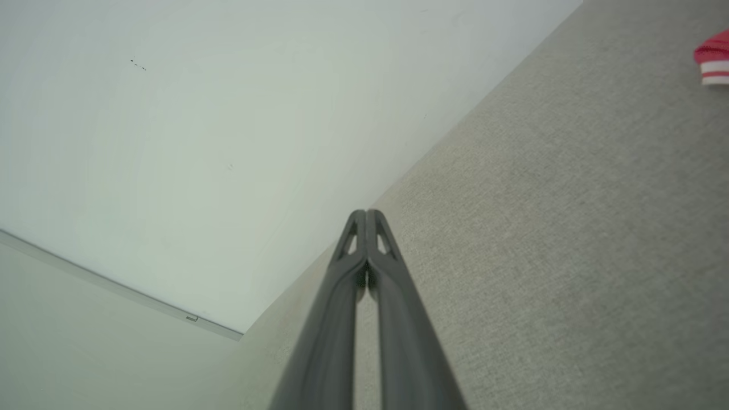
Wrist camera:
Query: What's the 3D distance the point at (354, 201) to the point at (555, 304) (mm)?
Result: 566
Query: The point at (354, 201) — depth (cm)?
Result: 70.8
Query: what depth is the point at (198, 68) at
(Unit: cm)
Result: 55.9
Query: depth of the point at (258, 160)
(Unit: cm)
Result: 66.1
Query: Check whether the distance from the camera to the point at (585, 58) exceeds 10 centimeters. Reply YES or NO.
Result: YES
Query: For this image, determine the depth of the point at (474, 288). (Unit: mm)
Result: 211
